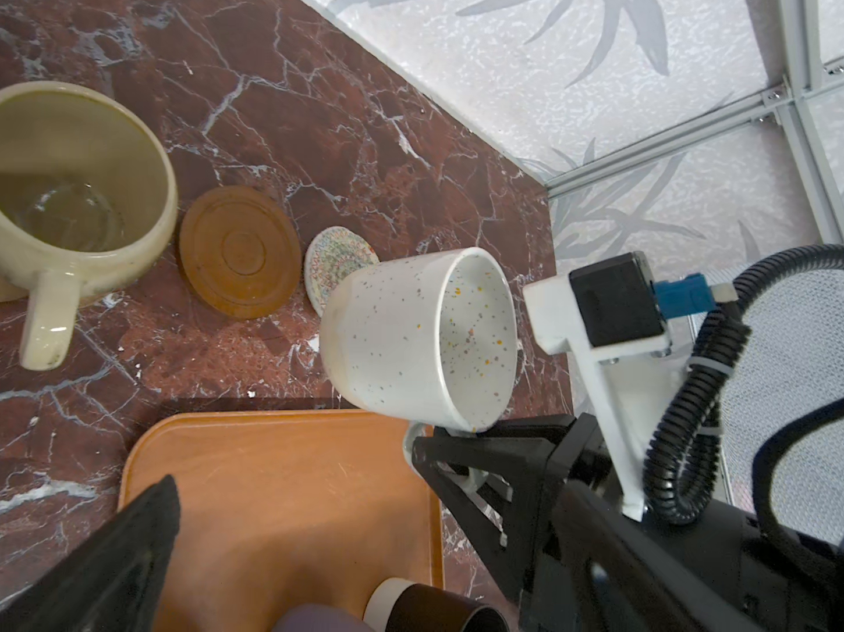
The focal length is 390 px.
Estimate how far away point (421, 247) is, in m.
0.514
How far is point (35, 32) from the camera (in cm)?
27.5
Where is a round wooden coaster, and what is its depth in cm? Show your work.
Pixel: (237, 238)
Edge pixels: (195, 289), (284, 214)
Size in pixels = sqrt((284 - 195)^2 + (289 - 214)^2) = 116 px
Actual size ≈ 10.4 cm
Depth = focal length * actual size / size in pixels = 390 * 10.4 / 116 = 35.0 cm
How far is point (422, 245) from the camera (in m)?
0.515
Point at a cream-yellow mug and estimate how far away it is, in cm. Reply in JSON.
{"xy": [59, 175], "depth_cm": 25.0}
